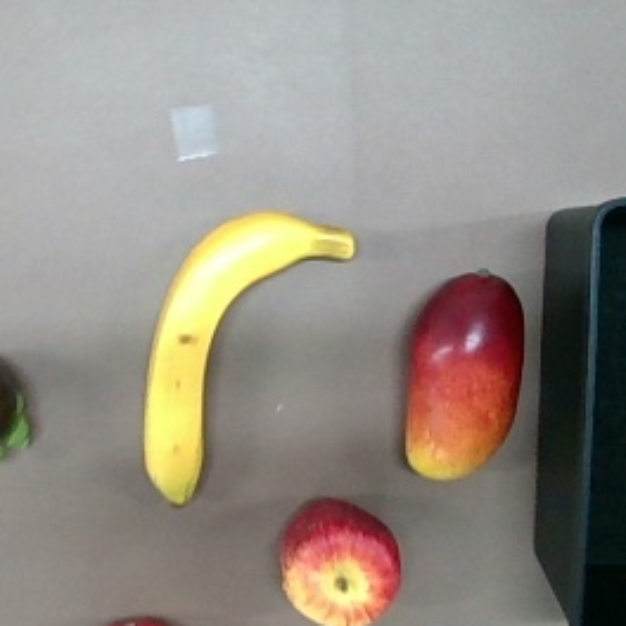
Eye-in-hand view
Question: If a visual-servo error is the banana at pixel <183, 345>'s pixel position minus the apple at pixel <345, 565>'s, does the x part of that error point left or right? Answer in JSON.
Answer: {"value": "left"}

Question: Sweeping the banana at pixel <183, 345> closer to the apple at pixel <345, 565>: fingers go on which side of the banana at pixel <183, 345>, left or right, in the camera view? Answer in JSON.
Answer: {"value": "left"}

